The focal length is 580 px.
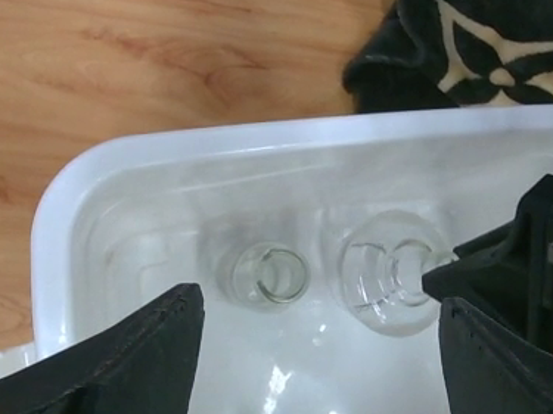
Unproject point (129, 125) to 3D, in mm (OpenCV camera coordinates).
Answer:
(-101, -56, 410)

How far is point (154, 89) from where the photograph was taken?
419mm

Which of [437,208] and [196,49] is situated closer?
[196,49]

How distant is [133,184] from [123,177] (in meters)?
0.01

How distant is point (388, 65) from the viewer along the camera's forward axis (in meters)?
0.45

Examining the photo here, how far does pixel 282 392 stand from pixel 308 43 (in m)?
0.27

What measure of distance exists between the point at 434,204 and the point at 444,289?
0.18m

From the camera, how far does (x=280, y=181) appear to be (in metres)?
0.31

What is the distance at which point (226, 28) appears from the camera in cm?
44.0

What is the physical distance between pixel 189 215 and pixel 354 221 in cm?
13.6

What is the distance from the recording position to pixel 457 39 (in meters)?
0.43

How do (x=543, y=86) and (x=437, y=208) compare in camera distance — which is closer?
(x=543, y=86)

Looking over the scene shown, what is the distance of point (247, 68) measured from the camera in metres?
0.44

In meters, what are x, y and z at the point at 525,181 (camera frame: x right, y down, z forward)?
(0.167, -0.017, 0.376)

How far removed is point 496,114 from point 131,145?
174 millimetres

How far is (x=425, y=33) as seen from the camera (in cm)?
43.8

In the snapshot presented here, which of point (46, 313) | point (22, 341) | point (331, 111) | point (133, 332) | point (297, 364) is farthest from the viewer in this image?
point (331, 111)

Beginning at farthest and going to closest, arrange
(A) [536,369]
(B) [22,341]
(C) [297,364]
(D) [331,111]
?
1. (D) [331,111]
2. (C) [297,364]
3. (B) [22,341]
4. (A) [536,369]

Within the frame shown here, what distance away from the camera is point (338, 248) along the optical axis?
0.44 meters

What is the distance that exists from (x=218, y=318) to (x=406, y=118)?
0.21m

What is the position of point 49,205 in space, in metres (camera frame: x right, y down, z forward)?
(-0.084, 0.000, 0.219)

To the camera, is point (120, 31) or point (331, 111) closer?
point (120, 31)

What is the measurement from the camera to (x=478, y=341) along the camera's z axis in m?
0.11
